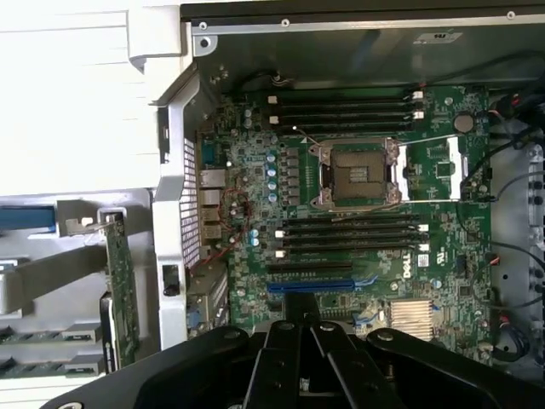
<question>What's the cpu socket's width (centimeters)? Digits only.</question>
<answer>8.5</answer>
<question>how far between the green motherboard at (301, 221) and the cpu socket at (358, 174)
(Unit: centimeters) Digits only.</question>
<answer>7.8</answer>
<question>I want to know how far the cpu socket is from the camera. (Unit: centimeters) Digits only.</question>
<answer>35.4</answer>
